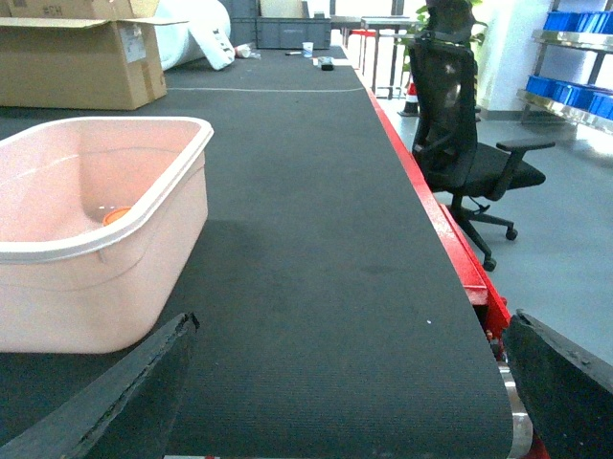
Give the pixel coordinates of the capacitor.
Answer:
[118,216]

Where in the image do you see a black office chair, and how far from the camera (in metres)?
(460, 125), 1.553 metres

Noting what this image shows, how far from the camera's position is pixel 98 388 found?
0.245 feet

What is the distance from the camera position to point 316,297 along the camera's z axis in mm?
435

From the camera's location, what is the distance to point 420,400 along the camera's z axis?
335mm

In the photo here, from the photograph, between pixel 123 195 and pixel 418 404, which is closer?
pixel 418 404

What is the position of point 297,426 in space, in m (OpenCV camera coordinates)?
(-0.013, 0.158, 0.323)

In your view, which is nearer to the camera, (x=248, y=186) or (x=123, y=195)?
(x=123, y=195)

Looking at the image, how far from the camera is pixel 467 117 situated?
151.0 cm

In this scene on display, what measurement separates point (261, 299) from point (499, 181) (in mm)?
1563

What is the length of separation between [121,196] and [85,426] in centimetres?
55.7

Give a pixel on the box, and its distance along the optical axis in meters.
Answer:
[91, 249], 0.263 meters

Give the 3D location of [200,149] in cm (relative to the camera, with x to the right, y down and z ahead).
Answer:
(-12.8, -10.3, 44.0)

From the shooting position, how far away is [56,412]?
0.068 meters

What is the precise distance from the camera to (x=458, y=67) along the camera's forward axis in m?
1.402

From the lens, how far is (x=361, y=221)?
59.3cm

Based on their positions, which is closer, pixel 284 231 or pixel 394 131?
pixel 284 231

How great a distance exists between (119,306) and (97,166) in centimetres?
30.5

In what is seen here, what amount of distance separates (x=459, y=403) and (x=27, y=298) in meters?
0.363

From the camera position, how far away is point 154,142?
0.530 meters
